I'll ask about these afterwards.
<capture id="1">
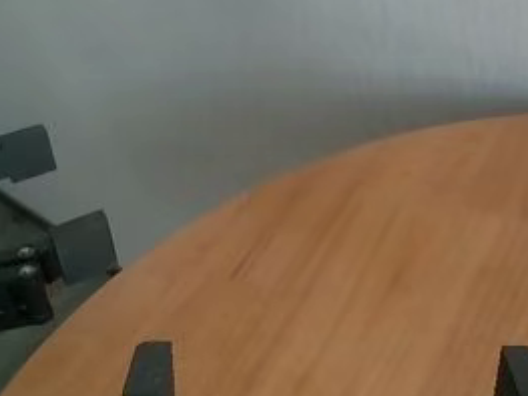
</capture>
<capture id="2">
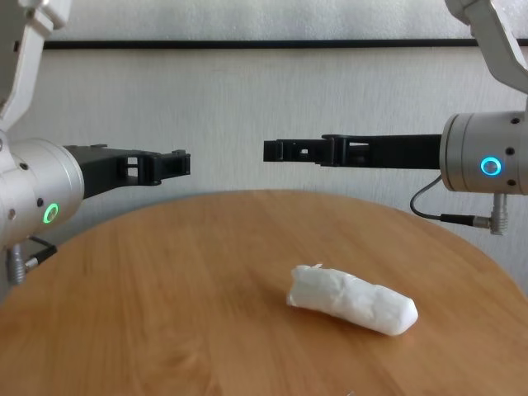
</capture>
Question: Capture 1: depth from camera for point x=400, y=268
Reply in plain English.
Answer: Point x=400, y=268 sits about 464 mm away.

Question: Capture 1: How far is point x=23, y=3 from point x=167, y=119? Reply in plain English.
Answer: Best guess: 328 mm.

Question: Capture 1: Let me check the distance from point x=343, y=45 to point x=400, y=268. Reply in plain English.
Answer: It comes to 297 mm.

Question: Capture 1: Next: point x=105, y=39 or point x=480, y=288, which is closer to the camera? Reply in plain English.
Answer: point x=480, y=288

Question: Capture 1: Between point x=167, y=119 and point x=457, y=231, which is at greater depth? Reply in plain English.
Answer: Point x=167, y=119, it's more distant.

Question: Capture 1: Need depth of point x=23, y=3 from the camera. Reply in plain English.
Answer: Maybe 1192 mm.

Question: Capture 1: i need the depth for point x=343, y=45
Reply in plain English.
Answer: That's 702 mm.

